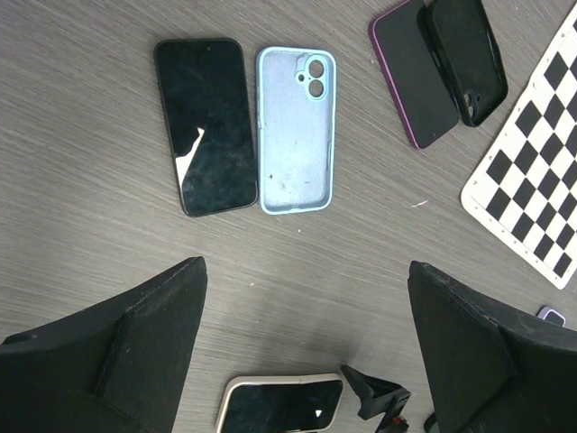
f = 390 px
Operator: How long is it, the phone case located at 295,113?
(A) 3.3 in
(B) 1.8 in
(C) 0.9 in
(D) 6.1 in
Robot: D
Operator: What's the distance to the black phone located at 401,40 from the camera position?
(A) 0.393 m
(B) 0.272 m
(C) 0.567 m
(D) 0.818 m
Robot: A
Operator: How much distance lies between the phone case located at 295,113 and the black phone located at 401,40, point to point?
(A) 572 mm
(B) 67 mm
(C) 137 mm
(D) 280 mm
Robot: C
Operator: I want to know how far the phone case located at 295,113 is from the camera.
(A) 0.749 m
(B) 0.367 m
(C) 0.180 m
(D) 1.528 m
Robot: B
